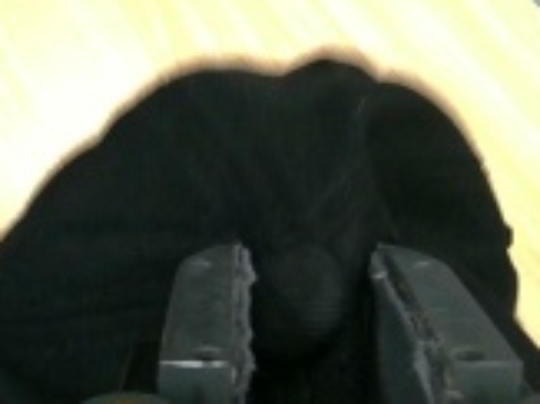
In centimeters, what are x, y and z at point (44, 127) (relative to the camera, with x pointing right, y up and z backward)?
(-13.9, 4.5, -44.3)

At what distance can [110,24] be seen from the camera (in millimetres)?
485

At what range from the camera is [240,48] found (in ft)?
1.596

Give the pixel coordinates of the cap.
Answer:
(260, 273)

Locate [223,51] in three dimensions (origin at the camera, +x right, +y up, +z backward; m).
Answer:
(-0.031, 0.099, -0.484)

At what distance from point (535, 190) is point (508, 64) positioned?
0.318ft

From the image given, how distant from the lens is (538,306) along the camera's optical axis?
42.0 cm

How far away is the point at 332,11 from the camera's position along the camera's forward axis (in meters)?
0.509

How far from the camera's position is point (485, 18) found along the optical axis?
51.9cm

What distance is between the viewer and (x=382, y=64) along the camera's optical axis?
0.491m

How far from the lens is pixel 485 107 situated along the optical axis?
483 millimetres

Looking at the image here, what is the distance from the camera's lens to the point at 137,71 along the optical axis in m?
0.469
